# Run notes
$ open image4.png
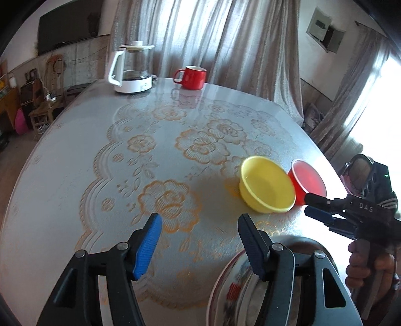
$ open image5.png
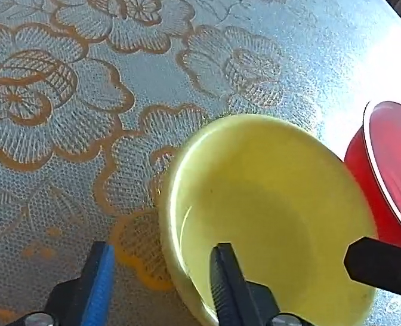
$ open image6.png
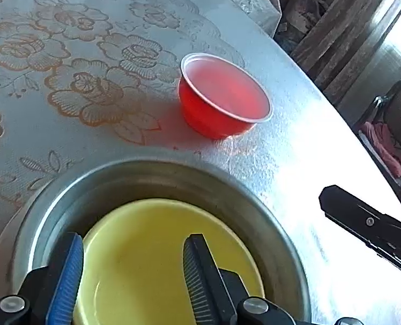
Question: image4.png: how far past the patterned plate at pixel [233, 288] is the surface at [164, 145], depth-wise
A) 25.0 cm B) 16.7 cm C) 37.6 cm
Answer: B)

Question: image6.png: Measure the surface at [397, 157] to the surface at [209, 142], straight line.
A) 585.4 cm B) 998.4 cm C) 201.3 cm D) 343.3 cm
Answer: C)

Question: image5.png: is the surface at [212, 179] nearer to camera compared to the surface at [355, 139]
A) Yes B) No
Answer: A)

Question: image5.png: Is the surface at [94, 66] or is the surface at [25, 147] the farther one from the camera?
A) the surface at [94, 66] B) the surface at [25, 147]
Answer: A)

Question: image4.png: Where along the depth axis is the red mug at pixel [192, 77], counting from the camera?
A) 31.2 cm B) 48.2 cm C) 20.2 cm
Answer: B)

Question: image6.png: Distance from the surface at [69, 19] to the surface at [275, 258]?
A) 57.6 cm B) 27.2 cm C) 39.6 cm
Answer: C)

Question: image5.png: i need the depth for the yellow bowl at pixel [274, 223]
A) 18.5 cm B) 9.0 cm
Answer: A)

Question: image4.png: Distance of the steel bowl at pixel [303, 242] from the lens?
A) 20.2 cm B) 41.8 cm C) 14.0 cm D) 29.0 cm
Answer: C)

